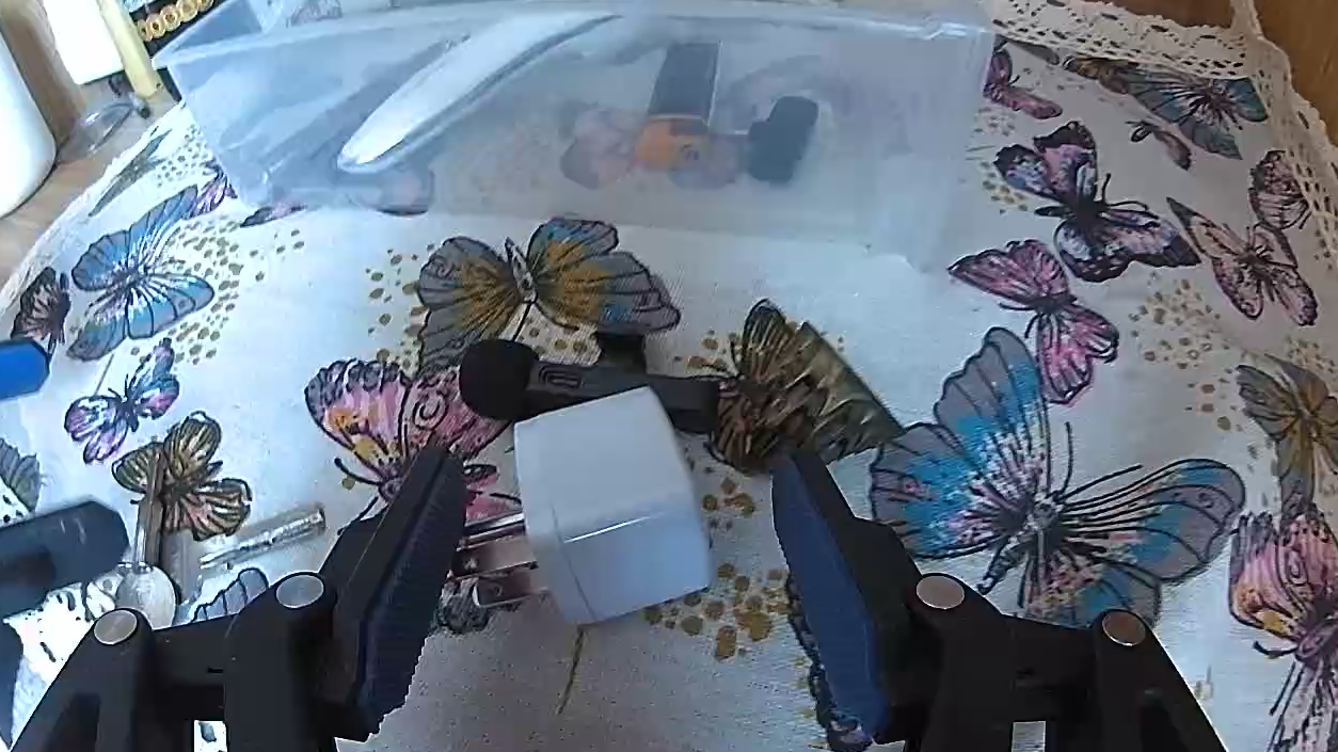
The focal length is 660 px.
Could you tell me the width of the white charger block at (612, 505)?
Answer:
2.8 cm or so.
camera to the white charger block at (612, 505) distance pls
Answer:
Close to 10.2 cm.
